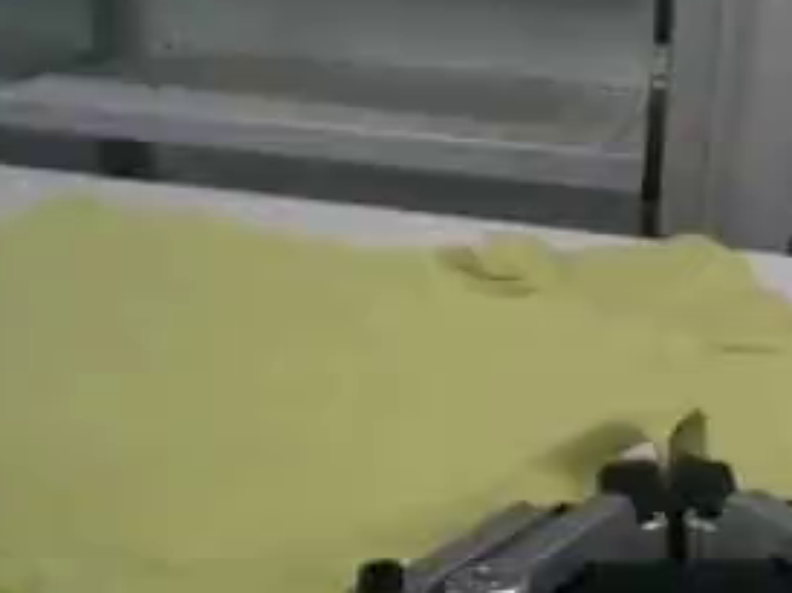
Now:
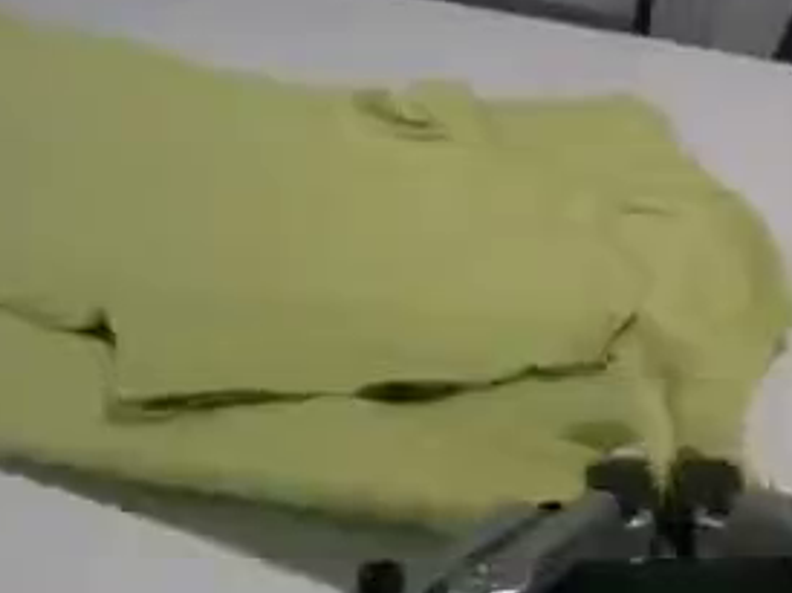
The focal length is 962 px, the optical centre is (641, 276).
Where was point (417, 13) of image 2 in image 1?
[371, 226]
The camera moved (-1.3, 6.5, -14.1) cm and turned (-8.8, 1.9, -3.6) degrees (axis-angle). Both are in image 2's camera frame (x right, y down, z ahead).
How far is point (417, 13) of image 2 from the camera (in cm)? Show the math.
In image 1: (371, 226)
Lens distortion: small
With the camera's turn undone = (371, 226) rotated by (8.8, -1.9, 3.6) degrees = (338, 56)
Shift in x = 338 - 417 = -79 px
Pixels from centre = 338 - 641 = -303 px
Depth = (focal length * move right - pixels from centre * move ahead) / shift = (962 * (-1.3) - (-303) * (-14.1)) / (-79) = (-1250.6 - 4272.3) / (-79) = -5522.9 / (-79) = 69.9 cm
